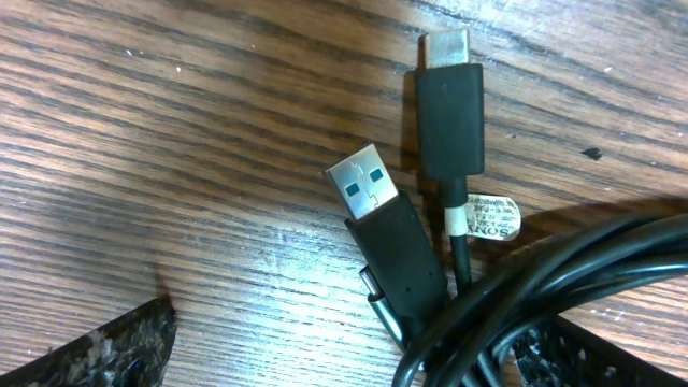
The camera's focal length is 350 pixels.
[request] If someone slid the USB-A plug seen at (370, 194) over to the slimmer plug seen at (449, 102), would it travel up or down in the frame?
[reply] up
[request] width of the USB-A plug seen at (370, 194) less than 0.027 m?
[reply] yes
